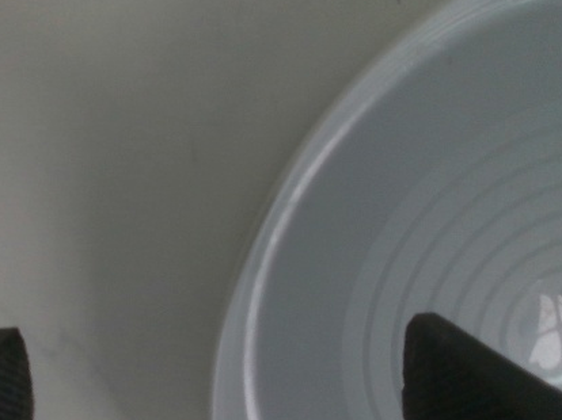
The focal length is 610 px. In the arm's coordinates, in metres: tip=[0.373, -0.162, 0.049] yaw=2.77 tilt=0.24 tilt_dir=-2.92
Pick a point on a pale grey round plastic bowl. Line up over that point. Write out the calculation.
Pale grey round plastic bowl: at (445, 240)
Going straight down, the gripper lands at: (205, 320)
Error right in the image ≈ 0.057 m
Error up in the image ≈ 0.013 m
Image right, in the arm's axes = (cos(yaw), sin(yaw)) = (cos(2.77), sin(2.77)) = (-0.932, 0.363)
Image up, in the arm's axes = (-sin(yaw), cos(yaw)) = (-0.363, -0.932)
Move = error right × image right + error up × image up = 0.057 × (-0.932, 0.363) + 0.013 × (-0.363, -0.932) = (-0.058, 0.009) m
New position = tip + move = (0.373, -0.162) + (-0.058, 0.009) = (0.315, -0.153) m
Distance to move = √((-0.058)² + 0.009²) = 0.059 m
Lined up to begin with (within 0.02 m)? 0.059 ≥ 0.02, so no
